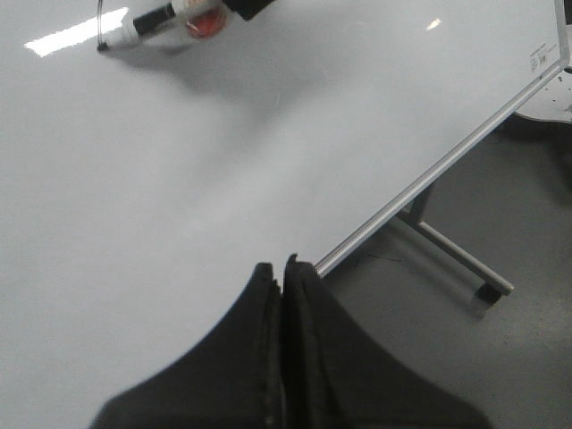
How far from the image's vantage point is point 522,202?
1.597 meters

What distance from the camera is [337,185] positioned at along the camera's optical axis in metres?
0.448

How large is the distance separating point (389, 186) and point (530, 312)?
1110 mm

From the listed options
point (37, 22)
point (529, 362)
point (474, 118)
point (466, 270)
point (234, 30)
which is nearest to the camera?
point (37, 22)

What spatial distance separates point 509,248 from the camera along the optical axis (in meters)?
1.476

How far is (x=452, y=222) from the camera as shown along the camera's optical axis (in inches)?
60.48

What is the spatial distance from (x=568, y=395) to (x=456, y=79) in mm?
1112

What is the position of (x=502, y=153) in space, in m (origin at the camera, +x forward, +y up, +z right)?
(1.745, 0.164, 0.854)

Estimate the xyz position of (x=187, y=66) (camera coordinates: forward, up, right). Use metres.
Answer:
(0.336, 0.098, -0.076)

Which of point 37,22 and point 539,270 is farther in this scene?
point 539,270

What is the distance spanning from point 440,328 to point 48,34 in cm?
128.3

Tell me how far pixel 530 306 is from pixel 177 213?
4.408 ft

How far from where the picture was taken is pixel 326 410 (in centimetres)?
6.2

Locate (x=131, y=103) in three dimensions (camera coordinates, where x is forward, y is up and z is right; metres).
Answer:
(0.315, 0.065, -0.111)

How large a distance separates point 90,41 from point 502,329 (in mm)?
1364

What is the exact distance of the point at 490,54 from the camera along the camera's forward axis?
21.73 inches

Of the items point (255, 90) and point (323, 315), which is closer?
point (323, 315)

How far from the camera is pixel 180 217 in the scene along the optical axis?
1.155 feet

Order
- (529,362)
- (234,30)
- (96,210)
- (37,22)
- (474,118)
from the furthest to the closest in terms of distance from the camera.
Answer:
(529,362) > (474,118) > (234,30) > (96,210) > (37,22)

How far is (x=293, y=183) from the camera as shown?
41.5cm

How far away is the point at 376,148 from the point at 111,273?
288mm

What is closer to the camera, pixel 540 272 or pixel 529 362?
pixel 529 362

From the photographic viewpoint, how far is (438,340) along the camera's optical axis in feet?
4.189
